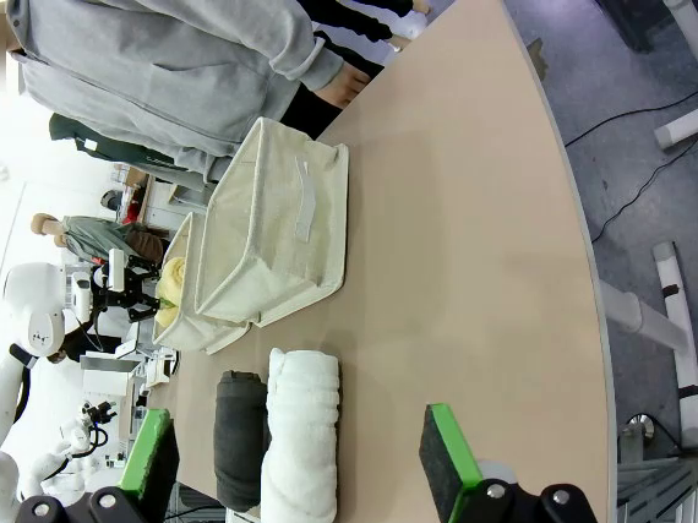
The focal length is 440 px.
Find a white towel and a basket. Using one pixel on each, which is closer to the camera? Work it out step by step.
White towel: at (299, 464), depth ≈ 45.2 cm
Basket: at (272, 256), depth ≈ 51.2 cm
Compare the depths: 45.2 < 51.2
Answer: white towel
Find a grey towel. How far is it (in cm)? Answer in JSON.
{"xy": [241, 423], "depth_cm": 63.3}
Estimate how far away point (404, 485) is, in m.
0.391
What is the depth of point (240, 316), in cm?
70.1
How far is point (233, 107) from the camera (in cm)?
74.1
